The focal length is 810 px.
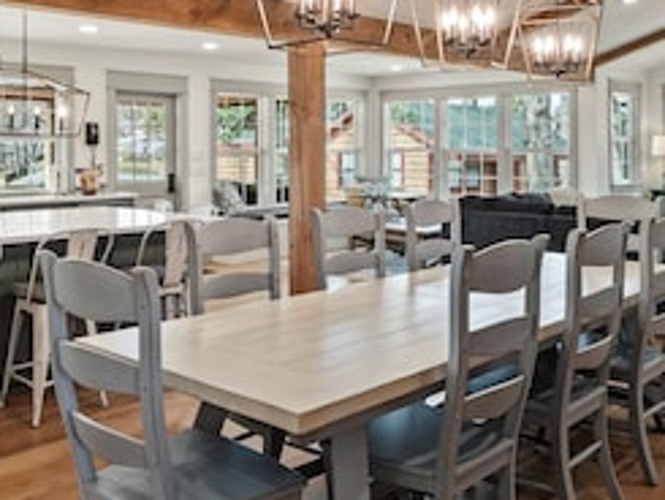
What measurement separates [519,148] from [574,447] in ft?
23.1

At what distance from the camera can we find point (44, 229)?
14.5 feet

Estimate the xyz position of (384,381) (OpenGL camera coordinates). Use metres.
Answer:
(0.12, -0.31, -2.07)

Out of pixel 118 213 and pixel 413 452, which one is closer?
pixel 413 452

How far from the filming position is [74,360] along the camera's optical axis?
2.07 metres

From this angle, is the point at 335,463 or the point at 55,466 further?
the point at 55,466

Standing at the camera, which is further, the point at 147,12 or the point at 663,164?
the point at 663,164

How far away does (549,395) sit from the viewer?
3.19 meters

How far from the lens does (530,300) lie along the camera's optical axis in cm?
243

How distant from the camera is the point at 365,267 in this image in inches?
141

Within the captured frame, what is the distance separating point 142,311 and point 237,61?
7.35m

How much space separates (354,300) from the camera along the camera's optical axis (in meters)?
3.04

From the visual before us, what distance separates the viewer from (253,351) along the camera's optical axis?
2.33 m

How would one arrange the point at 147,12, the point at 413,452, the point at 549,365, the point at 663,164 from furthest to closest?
the point at 663,164 → the point at 147,12 → the point at 549,365 → the point at 413,452

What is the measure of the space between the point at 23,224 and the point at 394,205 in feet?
19.8

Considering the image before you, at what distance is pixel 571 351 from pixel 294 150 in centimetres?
301

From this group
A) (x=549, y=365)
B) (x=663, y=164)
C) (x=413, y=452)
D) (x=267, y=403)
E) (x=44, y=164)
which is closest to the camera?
(x=267, y=403)

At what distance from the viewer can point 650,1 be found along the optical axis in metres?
7.89

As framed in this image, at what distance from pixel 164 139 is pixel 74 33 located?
1.84 m

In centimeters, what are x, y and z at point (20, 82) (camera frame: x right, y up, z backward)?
(-292, 156, -730)

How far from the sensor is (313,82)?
5.38 meters

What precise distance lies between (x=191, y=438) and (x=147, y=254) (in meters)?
2.62

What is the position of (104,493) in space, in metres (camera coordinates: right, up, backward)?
(-0.59, -0.61, -2.18)
